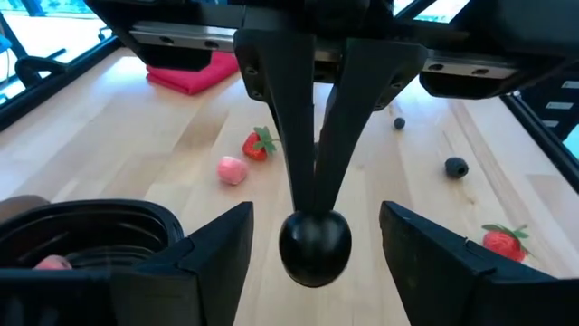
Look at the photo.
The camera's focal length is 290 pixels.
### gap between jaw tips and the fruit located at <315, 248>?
About 0.6 inches

